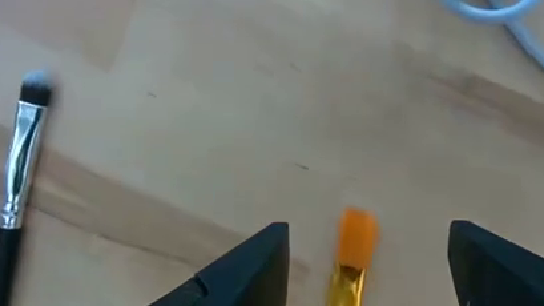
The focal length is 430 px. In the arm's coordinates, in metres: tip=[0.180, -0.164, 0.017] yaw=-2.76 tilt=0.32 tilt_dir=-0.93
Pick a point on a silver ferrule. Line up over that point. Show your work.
Silver ferrule: pixel (23, 154)
Spot straight below the gripper: (377, 222)
Error right in the picture ≈ -0.116 m
Error up in the picture ≈ 0.021 m
Picture right, in the arm's axes = (cos(yaw), sin(yaw)) = (cos(-2.76), sin(-2.76)) = (-0.928, -0.372)
Picture up, in the arm's axes = (-sin(yaw), cos(yaw)) = (0.372, -0.928)
Move = error right × picture right + error up × picture up = -0.116 × (-0.928, -0.372) + 0.021 × (0.372, -0.928) = (0.115, 0.024) m
Goal = tip + move = (0.180, -0.164) + (0.115, 0.024) = (0.295, -0.140) m
Distance to move = √(0.115² + 0.024²) = 0.117 m
Lined up to begin with (within 0.02 m)? 0.117 ≥ 0.02, so no
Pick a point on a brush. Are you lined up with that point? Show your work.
Brush: pixel (359, 226)
Spot straight below the gripper: (377, 222)
Error right in the picture ≈ -0.006 m
Error up in the picture ≈ -0.002 m
Picture right, in the arm's axes = (cos(yaw), sin(yaw)) = (cos(-2.76), sin(-2.76)) = (-0.928, -0.372)
Picture up, in the arm's axes = (-sin(yaw), cos(yaw)) = (0.372, -0.928)
Move = error right × picture right + error up × picture up = -0.006 × (-0.928, -0.372) + (-0.002) × (0.372, -0.928) = (0.005, 0.004) m
Goal = tip + move = (0.180, -0.164) + (0.005, 0.004) = (0.185, -0.160) m
Distance to move = √(0.005² + 0.004²) = 0.006 m
Lined up (within 0.02 m)? 0.006 < 0.02, so yes
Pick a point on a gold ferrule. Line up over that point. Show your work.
Gold ferrule: pixel (347, 277)
Spot straight below the gripper: (377, 222)
Error right in the picture ≈ -0.009 m
Error up in the picture ≈ -0.018 m
Picture right, in the arm's axes = (cos(yaw), sin(yaw)) = (cos(-2.76), sin(-2.76)) = (-0.928, -0.372)
Picture up, in the arm's axes = (-sin(yaw), cos(yaw)) = (0.372, -0.928)
Move = error right × picture right + error up × picture up = -0.009 × (-0.928, -0.372) + (-0.018) × (0.372, -0.928) = (0.002, 0.020) m
Goal = tip + move = (0.180, -0.164) + (0.002, 0.020) = (0.182, -0.144) m
Distance to move = √(0.002² + 0.020²) = 0.02010 m
Lined up to begin with (within 0.02 m)? 0.02010 ≥ 0.02, so no
